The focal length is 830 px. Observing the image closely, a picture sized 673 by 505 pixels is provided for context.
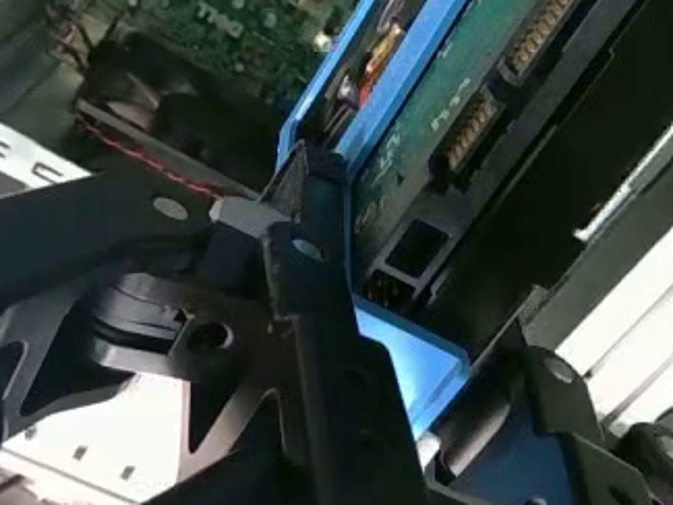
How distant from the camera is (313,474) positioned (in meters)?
0.074

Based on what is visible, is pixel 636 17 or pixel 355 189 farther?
pixel 355 189

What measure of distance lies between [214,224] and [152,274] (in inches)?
0.48

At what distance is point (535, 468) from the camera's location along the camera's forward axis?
0.105m

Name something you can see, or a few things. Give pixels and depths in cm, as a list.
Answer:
- disk [516,44]: 11.6 cm

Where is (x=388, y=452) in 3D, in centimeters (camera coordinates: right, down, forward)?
(0.5, 2.0, 8.1)

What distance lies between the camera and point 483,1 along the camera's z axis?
13.2 cm

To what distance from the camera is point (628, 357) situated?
22.54 inches

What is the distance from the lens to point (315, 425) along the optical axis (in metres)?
0.079

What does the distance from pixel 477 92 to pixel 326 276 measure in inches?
1.37

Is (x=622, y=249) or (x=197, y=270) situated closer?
(x=197, y=270)

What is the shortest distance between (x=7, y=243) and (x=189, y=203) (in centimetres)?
3.0

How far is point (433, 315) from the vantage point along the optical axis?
5.15 inches

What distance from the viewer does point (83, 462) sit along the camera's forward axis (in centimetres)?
63.6

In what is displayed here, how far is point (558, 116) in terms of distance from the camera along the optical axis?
0.383 feet

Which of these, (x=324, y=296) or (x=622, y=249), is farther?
(x=622, y=249)

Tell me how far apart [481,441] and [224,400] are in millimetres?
43

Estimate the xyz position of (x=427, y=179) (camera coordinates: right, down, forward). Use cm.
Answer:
(1.4, -1.1, 12.3)
